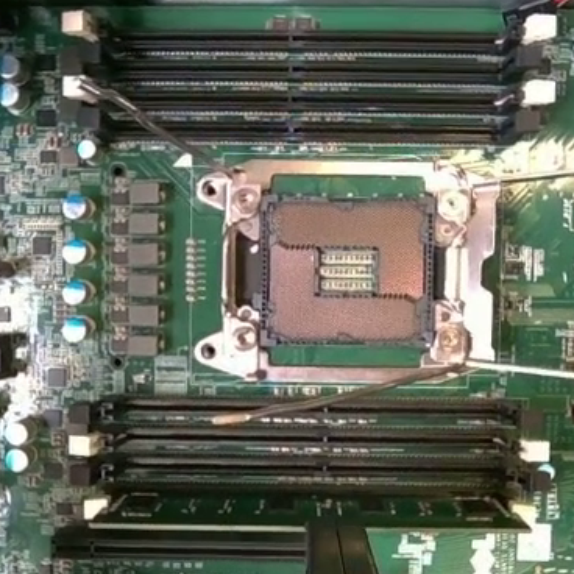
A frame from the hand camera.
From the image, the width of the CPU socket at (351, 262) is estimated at 0.09 m.
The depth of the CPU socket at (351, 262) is 0.21 m.
